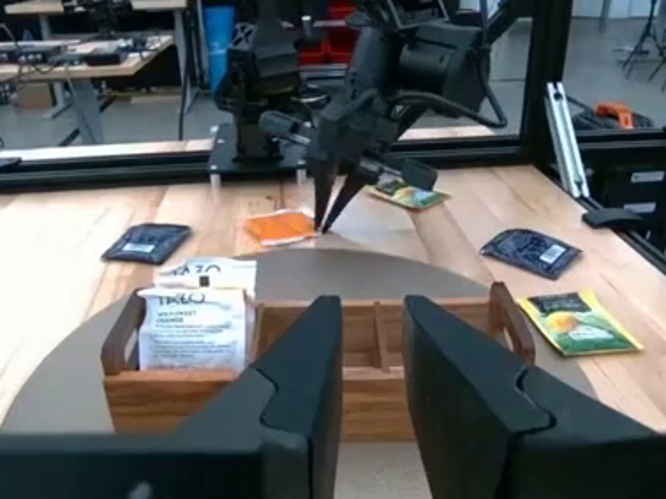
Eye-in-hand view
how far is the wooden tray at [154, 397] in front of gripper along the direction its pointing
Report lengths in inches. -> That'd be 6.8 inches.
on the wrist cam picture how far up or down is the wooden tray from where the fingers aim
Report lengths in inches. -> Approximately 5.8 inches down.
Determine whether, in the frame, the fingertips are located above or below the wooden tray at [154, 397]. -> In the frame, the fingertips are above the wooden tray at [154, 397].
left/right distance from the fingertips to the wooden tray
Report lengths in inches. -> 4.2 inches left or so.
